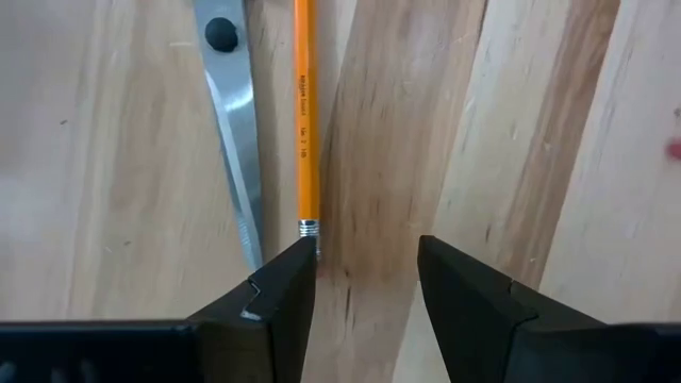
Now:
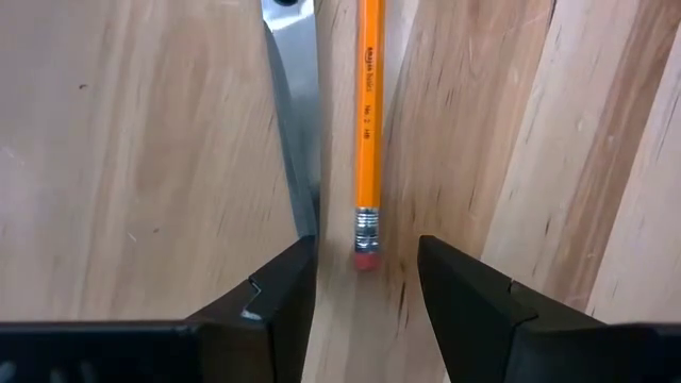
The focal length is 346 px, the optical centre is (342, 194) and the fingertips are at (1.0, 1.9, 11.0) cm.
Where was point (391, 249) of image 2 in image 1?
[335, 257]
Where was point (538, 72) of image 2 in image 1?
[470, 86]
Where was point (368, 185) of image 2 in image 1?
[307, 201]
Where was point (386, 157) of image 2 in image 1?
[326, 173]
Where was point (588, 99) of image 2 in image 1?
[523, 108]
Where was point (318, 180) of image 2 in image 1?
[259, 198]
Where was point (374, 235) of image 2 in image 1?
[316, 244]
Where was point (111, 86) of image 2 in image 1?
[86, 121]
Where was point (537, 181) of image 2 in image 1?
[475, 189]
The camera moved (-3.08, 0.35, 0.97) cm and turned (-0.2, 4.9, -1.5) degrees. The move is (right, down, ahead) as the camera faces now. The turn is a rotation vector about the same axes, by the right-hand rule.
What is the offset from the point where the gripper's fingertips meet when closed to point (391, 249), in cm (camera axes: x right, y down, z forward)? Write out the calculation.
Same point in image 1: (335, 257)
Lens distortion: small
With the camera's turn undone = (335, 257) rotated by (0.2, -4.9, 1.5) degrees = (304, 256)
Parallax in x = 304 - 391 = -87 px
Pixels from centre = 304 - 342 = -38 px
Depth = (focal length × move right - pixels from centre × move ahead) / parallax = (346 × (-3.08) - (-38) × 0.97) / (-87) = (-1065.68 - (-36.86)) / (-87) = -1028.82 / (-87) = 11.8 cm
Right of the camera = (x - centre x) × depth / focal length = (391 - 342) × 11.8 / 346 = 1.7 cm
Down from the camera = (y - centre y) × depth / focal length = (249 - 194) × 11.8 / 346 = 1.9 cm
From the fingertips = (right, down, depth) - fingertips = (1.7, 1.9, 11.8) - (1.0, 1.9, 11.0) = (0.7, 0.0, 0.8) cm
Between the fingers? maybe
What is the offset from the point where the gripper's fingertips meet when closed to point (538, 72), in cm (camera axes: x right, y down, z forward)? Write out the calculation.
Same point in image 1: (470, 86)
Lens distortion: small
With the camera's turn undone = (470, 86) rotated by (0.2, -4.9, 1.5) degrees = (440, 91)
Parallax in x = 440 - 538 = -98 px
Pixels from centre = 440 - 342 = 98 px
Depth = (focal length × move right - pixels from centre × move ahead) / parallax = (346 × (-3.08) - 98 × 0.97) / (-98) = (-1065.68 - 95.06) / (-98) = -1160.74 / (-98) = 11.8 cm
Right of the camera = (x - centre x) × depth / focal length = (538 - 342) × 11.8 / 346 = 6.7 cm
Down from the camera = (y - centre y) × depth / focal length = (72 - 194) × 11.8 / 346 = -4.2 cm
From the fingertips = (right, down, depth) - fingertips = (6.7, -4.2, 11.8) - (1.0, 1.9, 11.0) = (5.7, -6.1, 0.8) cm
Between the fingers? no
